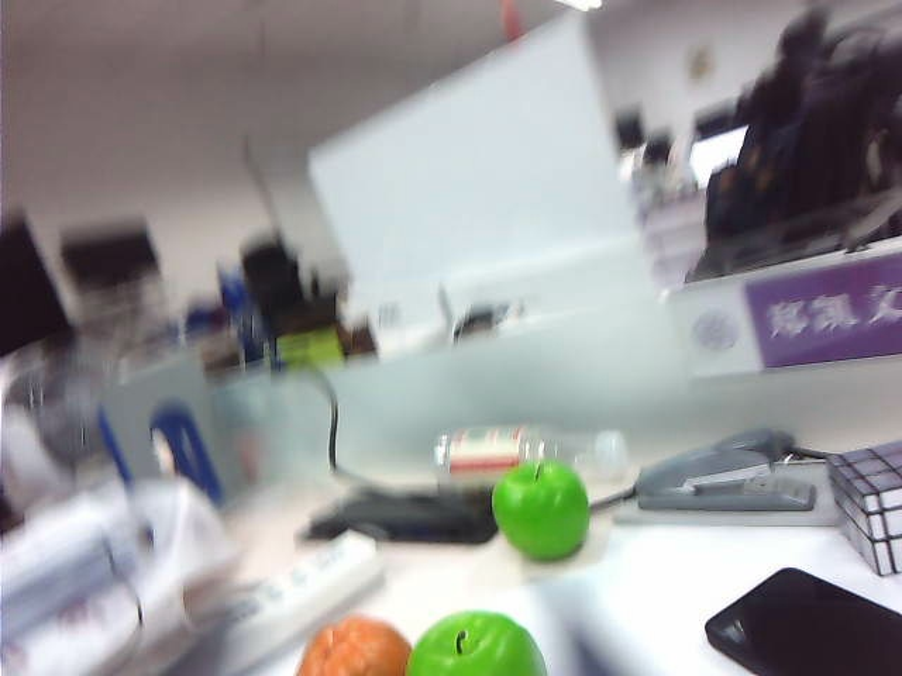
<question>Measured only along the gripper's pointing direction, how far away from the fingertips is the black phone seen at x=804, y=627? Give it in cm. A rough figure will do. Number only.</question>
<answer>17</answer>
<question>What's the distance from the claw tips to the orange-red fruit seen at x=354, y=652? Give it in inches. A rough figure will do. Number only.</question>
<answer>13</answer>
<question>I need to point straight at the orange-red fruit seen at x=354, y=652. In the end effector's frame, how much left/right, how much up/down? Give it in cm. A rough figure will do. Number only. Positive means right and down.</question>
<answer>[-6, 27]</answer>
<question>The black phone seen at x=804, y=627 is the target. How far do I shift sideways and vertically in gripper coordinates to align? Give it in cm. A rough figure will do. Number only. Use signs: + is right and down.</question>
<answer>[20, 25]</answer>
